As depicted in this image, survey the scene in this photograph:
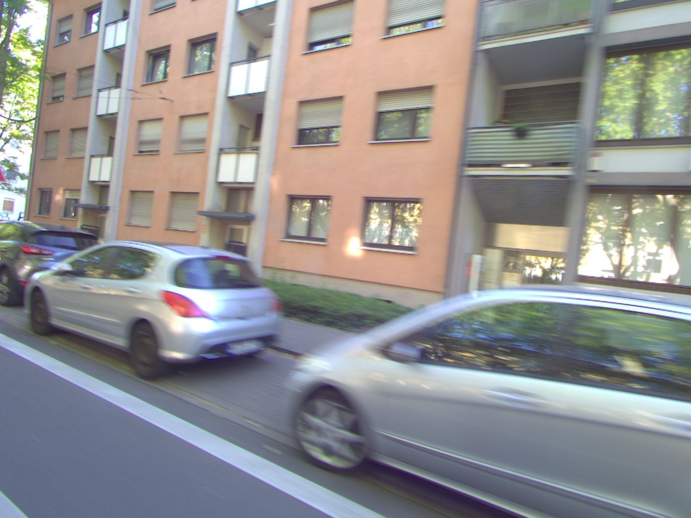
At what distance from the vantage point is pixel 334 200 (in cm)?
1253

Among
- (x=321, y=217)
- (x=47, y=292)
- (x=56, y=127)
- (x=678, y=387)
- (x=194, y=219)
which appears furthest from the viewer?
(x=56, y=127)

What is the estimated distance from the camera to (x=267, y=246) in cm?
1393

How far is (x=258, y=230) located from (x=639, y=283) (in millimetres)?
10426

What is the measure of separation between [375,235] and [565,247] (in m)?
5.04

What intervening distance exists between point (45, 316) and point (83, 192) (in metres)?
16.3

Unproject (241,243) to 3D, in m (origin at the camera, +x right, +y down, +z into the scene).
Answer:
(-3.18, -0.45, 13.30)

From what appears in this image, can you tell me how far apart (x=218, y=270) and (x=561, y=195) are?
7472mm

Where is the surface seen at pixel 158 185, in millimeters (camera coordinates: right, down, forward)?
(-7450, -2822, 17436)

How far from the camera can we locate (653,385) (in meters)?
3.36

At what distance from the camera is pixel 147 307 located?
4902 mm

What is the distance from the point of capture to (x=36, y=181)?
23503 millimetres

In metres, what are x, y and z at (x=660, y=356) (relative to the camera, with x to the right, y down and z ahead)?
(2.56, 0.76, 3.34)

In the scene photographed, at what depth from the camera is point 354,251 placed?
475 inches

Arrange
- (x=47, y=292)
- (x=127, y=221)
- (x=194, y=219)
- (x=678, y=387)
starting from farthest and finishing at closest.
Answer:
(x=127, y=221) → (x=194, y=219) → (x=47, y=292) → (x=678, y=387)

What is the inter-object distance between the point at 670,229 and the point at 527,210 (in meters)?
2.96

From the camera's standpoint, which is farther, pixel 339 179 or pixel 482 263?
pixel 339 179

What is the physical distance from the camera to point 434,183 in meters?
10.9

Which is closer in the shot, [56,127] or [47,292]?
[47,292]

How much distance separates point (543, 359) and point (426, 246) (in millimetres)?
7118

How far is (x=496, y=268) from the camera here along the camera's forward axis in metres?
11.2

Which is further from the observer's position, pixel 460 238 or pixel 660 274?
pixel 460 238

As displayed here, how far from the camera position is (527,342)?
12.9 ft
